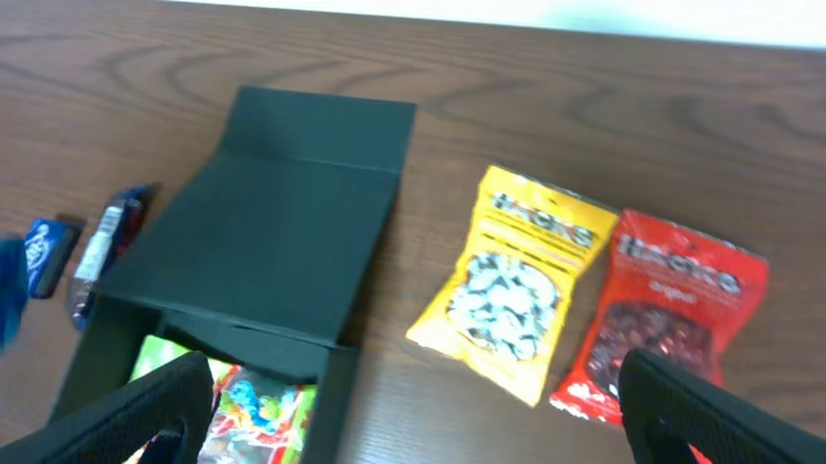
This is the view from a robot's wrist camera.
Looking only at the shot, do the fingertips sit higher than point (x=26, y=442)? Yes.
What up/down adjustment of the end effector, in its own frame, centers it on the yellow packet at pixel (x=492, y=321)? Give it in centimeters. The gripper's vertical error to the yellow packet at pixel (x=492, y=321), expressed in its own frame, is 13.1 centimeters down.
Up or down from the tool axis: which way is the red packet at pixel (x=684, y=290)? To aim directly at the red packet at pixel (x=684, y=290), the end effector must shift, in its own frame, down.
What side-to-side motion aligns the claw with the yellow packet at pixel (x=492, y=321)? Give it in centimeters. Laterally, the yellow packet at pixel (x=492, y=321) lies away from the gripper tips by 6.4 centimeters to the right.
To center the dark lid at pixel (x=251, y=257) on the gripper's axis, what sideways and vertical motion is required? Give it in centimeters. The sideways and vertical offset from the gripper's axis to the dark lid at pixel (x=251, y=257) is 12.9 centimeters to the left and 8.9 centimeters down.
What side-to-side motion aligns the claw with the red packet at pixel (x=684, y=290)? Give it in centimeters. Laterally, the red packet at pixel (x=684, y=290) lies away from the gripper tips by 20.6 centimeters to the right.
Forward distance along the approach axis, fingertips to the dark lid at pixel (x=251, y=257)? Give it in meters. Along where the gripper points, the separation between its tips and the dark lid at pixel (x=251, y=257) is 0.225 meters.
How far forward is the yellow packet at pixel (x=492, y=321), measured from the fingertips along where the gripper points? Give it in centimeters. For the fingertips to be even with the yellow packet at pixel (x=492, y=321), the arm must advance 19.8 centimeters.
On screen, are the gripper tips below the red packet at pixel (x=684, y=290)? Yes.
